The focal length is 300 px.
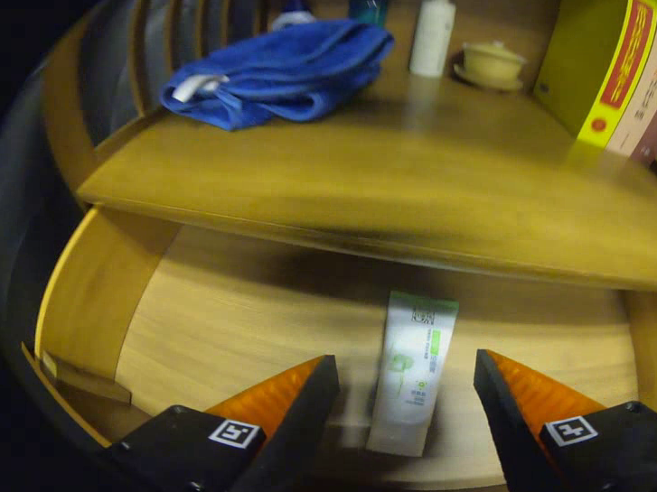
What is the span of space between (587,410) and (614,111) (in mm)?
303

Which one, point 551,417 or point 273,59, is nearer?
point 551,417

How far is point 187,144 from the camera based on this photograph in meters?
0.206

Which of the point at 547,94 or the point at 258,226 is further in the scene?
the point at 547,94

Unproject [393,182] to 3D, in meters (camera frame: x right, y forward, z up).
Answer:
(0.034, 0.154, 0.040)

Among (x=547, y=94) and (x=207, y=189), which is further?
(x=547, y=94)

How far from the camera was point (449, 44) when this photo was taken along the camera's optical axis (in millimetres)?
289

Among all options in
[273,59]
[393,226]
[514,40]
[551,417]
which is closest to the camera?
[551,417]

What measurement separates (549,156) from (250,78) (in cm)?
24.3

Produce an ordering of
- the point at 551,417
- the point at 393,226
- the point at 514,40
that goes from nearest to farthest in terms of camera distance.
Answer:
the point at 551,417 < the point at 393,226 < the point at 514,40

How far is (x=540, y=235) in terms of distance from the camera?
0.120 meters

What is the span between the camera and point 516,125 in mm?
213

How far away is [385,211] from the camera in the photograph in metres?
0.139

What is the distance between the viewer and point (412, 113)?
8.80 inches

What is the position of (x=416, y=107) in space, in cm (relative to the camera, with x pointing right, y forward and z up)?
(7.2, 23.4, 14.5)

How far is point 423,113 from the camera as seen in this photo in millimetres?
224

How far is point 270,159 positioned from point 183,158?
0.245 ft

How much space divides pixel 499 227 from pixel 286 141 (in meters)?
0.150

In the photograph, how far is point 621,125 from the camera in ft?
0.520

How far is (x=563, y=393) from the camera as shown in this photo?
0.072 m

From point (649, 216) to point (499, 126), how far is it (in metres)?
0.159

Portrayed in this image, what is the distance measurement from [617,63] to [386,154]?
247mm

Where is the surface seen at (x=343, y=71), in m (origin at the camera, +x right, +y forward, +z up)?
(0.001, 0.189, 0.150)
